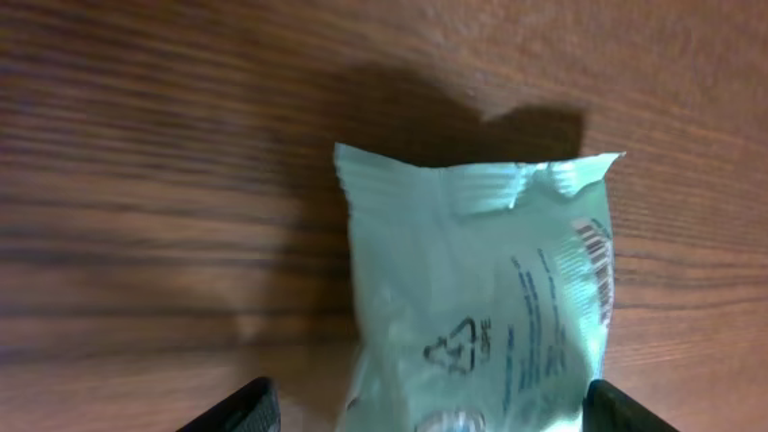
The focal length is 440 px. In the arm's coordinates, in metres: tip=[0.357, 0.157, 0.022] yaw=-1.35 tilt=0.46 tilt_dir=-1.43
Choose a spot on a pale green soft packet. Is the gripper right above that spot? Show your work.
Pale green soft packet: pixel (481, 236)
Where the gripper would land: (427, 402)
Offset right in the picture ≈ 0.018 m
Offset up in the picture ≈ 0.032 m
Picture right, in the arm's axes = (cos(yaw), sin(yaw)) = (cos(-1.35), sin(-1.35)) = (0.219, -0.976)
Picture up, in the arm's axes = (-sin(yaw), cos(yaw)) = (0.976, 0.219)
Move = offset right × picture right + offset up × picture up = 0.018 × (0.219, -0.976) + 0.032 × (0.976, 0.219) = (0.035, -0.011) m
Goal = tip + move = (0.357, 0.157) + (0.035, -0.011) = (0.392, 0.146) m
Distance to move = √(0.035² + (-0.011)²) = 0.037 m
Lined up (within 0.02 m)? 0.037 ≥ 0.02, so no
